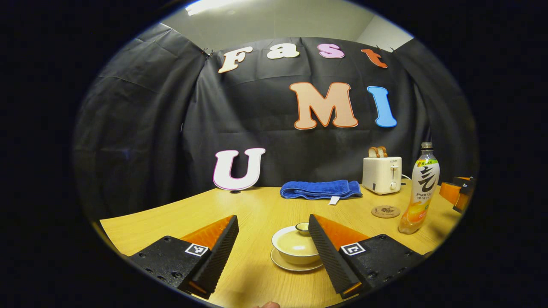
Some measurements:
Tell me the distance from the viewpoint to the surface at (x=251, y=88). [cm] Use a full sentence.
The distance from the camera to the surface at (x=251, y=88) is 81.4 cm.
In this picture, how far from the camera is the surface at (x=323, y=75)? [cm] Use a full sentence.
The surface at (x=323, y=75) has a depth from the camera of 68.5 cm.
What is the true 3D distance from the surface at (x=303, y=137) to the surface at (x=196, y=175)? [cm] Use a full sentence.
The segment joining the surface at (x=303, y=137) and the surface at (x=196, y=175) has a length of 70.3 cm.
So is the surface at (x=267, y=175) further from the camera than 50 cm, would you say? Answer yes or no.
yes
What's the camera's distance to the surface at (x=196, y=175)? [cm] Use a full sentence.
The surface at (x=196, y=175) has a depth from the camera of 76.1 cm.
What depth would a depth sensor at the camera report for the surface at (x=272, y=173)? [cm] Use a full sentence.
The camera is separated from the surface at (x=272, y=173) by 83.0 cm.
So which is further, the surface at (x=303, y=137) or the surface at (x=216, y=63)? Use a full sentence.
Comparing the surface at (x=303, y=137) with the surface at (x=216, y=63), the object at greater depth is the surface at (x=216, y=63).
